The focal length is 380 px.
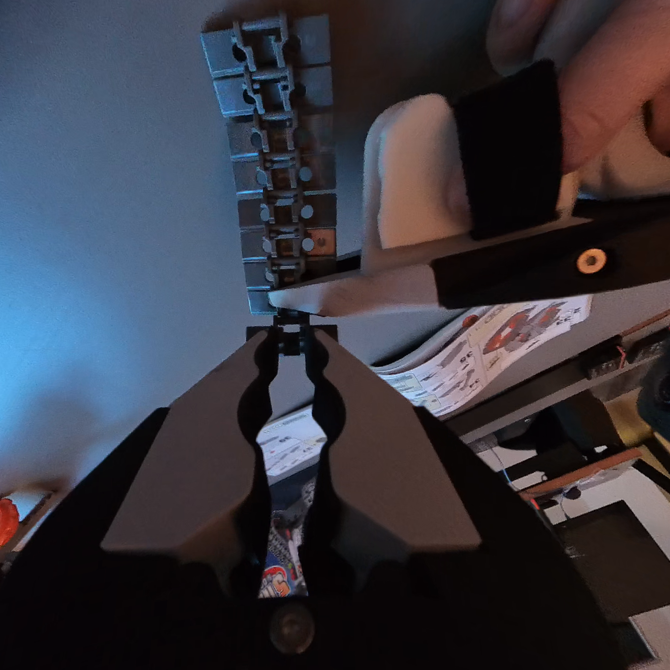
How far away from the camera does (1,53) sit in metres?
0.101

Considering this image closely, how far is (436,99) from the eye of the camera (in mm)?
111

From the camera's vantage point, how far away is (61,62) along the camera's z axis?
10.8 cm

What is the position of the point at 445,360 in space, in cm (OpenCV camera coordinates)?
(8.4, 2.3, 30.9)

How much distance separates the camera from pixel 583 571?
4.533 ft

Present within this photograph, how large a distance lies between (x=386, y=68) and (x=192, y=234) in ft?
0.319

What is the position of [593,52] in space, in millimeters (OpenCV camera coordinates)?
(57, -63, 98)

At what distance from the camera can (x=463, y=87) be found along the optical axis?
0.164 m

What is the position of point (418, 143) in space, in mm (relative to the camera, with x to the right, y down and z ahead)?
(22, -53, 115)

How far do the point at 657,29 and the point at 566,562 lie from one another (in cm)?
10.8

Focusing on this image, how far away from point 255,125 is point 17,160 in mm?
80

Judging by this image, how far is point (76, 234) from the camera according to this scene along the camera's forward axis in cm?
14.5

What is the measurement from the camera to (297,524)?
0.434 meters

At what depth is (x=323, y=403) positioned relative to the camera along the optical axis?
0.103m

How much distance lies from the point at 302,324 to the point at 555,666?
0.408 ft

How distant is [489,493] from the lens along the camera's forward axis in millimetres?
74
